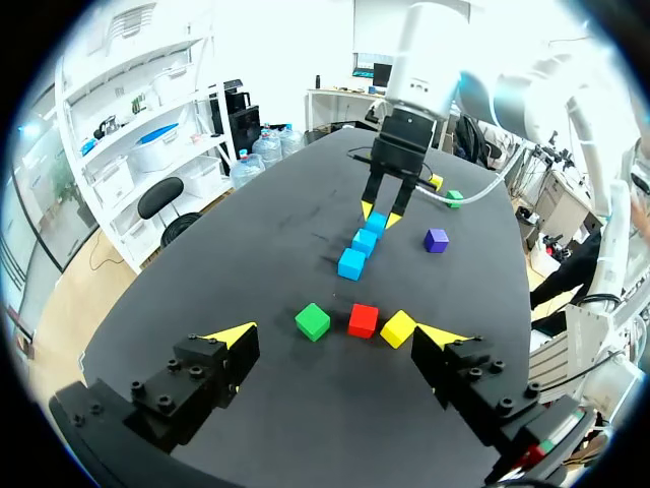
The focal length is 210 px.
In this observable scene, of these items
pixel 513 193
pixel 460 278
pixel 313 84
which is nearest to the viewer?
pixel 460 278

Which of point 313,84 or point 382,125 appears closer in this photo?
point 382,125

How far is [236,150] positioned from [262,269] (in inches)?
64.71

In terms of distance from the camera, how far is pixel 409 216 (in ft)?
1.348

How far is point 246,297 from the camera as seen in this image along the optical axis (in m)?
0.280

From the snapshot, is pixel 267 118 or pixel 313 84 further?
pixel 313 84

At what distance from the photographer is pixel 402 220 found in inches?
15.79

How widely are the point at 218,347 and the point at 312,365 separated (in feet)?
0.605

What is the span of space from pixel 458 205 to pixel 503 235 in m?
0.134

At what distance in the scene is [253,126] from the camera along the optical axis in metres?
1.578

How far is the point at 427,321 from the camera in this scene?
0.855 ft

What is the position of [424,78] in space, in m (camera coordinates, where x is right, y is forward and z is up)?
(0.110, 0.184, 0.209)

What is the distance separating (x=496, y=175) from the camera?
2.036 feet

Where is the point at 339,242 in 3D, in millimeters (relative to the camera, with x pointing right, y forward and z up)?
(8, 356, 10)

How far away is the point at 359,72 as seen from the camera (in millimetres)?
2477

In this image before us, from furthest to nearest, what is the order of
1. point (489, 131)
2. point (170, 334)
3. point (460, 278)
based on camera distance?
point (489, 131), point (460, 278), point (170, 334)

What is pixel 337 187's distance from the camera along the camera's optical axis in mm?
471

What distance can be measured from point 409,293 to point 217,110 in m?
1.961

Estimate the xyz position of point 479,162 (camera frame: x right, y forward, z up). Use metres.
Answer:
(0.960, 1.092, 0.572)

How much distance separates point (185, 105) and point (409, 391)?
2.231m

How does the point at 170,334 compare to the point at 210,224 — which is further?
the point at 210,224

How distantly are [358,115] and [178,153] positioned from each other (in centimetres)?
272.4

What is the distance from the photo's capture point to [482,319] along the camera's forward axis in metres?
0.256
